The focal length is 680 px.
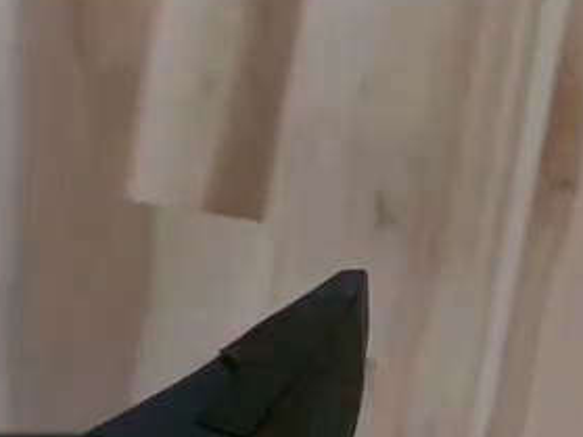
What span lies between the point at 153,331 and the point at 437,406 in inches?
3.84

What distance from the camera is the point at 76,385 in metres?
0.238

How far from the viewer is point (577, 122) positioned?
0.717 feet

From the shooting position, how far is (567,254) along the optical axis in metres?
0.224

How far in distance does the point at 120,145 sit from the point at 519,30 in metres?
0.135

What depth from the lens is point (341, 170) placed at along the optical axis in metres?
0.225

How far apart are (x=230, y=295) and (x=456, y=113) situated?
0.095 meters

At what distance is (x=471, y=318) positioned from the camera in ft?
0.749

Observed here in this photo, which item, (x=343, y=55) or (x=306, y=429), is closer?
(x=306, y=429)

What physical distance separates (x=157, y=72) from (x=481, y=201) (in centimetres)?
11.3

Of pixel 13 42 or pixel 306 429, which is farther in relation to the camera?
pixel 13 42

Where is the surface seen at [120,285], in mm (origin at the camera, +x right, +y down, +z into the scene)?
(-52, 21, 234)

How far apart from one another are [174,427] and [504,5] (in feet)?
0.636

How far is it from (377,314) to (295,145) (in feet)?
0.206

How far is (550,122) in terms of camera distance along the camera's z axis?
21.9cm

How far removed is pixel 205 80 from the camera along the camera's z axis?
225 millimetres

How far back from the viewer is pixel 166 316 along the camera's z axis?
234mm

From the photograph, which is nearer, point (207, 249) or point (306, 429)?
point (306, 429)

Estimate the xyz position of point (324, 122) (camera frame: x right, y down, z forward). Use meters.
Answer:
(0.011, -0.032, 0.224)

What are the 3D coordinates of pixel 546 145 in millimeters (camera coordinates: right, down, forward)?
(87, -25, 220)

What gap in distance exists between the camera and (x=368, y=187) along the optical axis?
8.87 inches
